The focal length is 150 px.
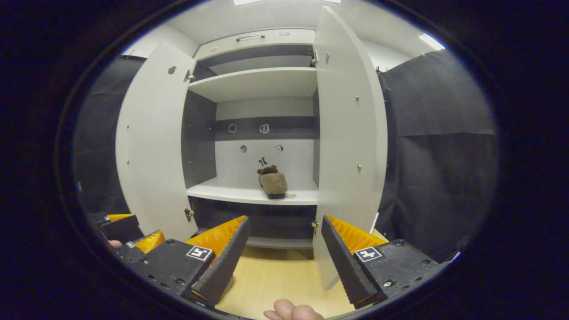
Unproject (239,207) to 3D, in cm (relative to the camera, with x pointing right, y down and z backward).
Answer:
(-23.8, 25.8, -67.1)

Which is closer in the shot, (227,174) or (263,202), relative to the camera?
(263,202)

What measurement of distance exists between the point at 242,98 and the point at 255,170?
1.377 feet

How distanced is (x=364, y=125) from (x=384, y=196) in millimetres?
983

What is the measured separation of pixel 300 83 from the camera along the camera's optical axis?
1.465ft

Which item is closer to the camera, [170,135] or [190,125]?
[170,135]

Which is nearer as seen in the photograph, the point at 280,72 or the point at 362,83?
the point at 362,83

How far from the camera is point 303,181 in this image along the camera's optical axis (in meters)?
0.611

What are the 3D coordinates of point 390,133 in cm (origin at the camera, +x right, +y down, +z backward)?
(73.1, -23.8, -77.8)

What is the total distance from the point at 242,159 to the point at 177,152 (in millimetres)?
336

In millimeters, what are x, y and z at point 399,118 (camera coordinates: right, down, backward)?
(813, -364, -718)

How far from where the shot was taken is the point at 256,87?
48.7 cm

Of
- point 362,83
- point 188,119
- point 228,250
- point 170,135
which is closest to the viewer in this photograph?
point 228,250

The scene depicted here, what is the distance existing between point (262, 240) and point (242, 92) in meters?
0.678

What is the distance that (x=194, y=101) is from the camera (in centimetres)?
45.1

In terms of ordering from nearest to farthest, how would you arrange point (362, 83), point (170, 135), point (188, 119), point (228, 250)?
point (228, 250) → point (362, 83) → point (170, 135) → point (188, 119)

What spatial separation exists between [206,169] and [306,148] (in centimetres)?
48.0

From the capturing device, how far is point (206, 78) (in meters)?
0.365

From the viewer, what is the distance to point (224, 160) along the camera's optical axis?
686 millimetres

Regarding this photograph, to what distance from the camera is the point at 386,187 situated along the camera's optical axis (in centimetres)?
82.0

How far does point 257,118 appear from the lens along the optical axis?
0.648 m

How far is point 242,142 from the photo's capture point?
2.192 ft

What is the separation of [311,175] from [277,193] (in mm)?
306
